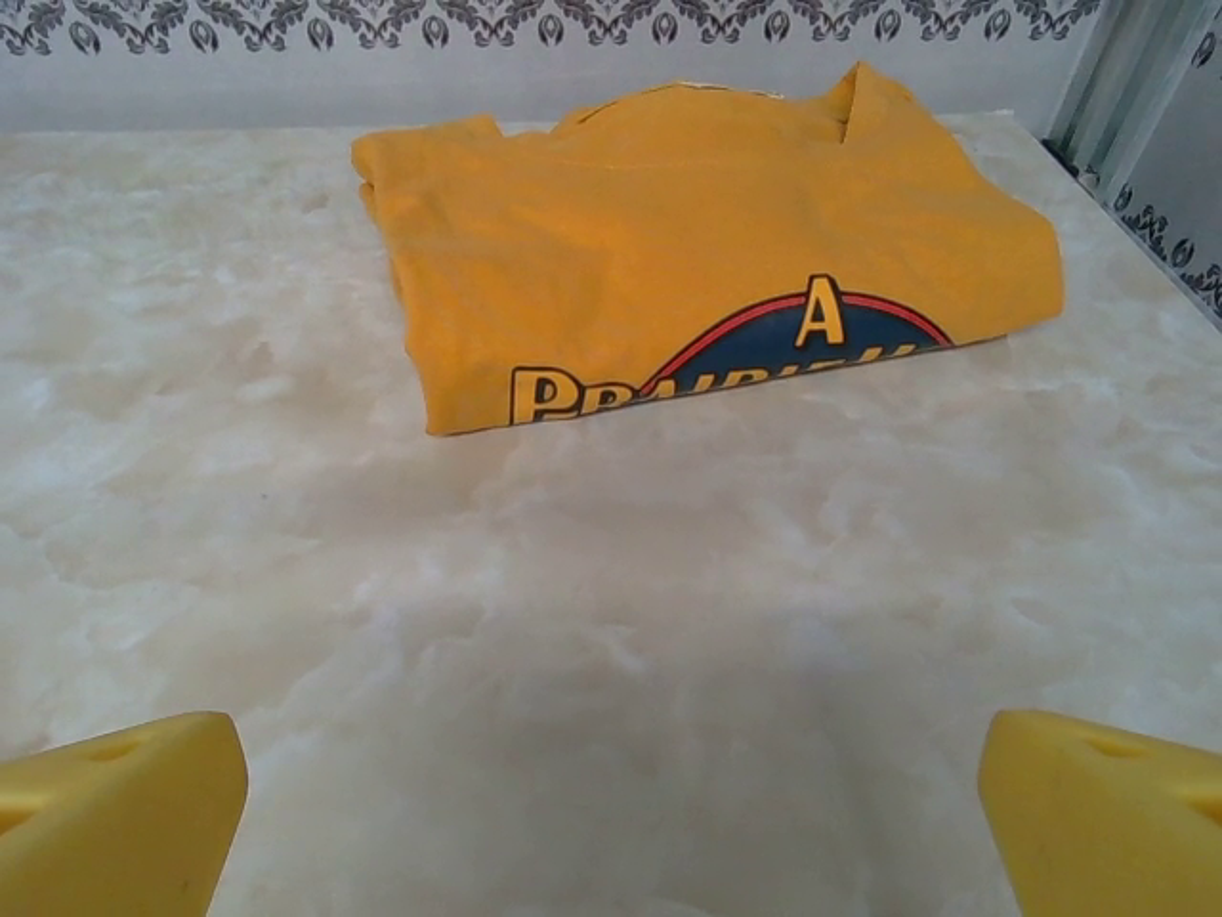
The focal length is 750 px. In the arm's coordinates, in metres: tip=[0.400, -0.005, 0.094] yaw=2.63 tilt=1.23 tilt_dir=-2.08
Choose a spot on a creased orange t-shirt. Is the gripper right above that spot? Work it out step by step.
Creased orange t-shirt: pixel (690, 239)
Going straight down, the gripper lands: below the image
Gap right in the image ≈ 0.025 m
Gap up in the image ≈ 0.182 m
Image right, in the arm's axes = (cos(yaw), sin(yaw)) = (cos(2.63), sin(2.63)) = (-0.872, 0.490)
Image up, in the arm's axes = (-sin(yaw), cos(yaw)) = (-0.490, -0.872)
Move = gap right × image right + gap up × image up = 0.025 × (-0.872, 0.490) + 0.182 × (-0.490, -0.872) = (-0.111, -0.146) m
Goal = tip + move = (0.400, -0.005) + (-0.111, -0.146) = (0.289, -0.151) m
Length of the move = √((-0.111)² + (-0.146)²) = 0.183 m
Lined up (within 0.02 m)? 0.183 ≥ 0.02, so no
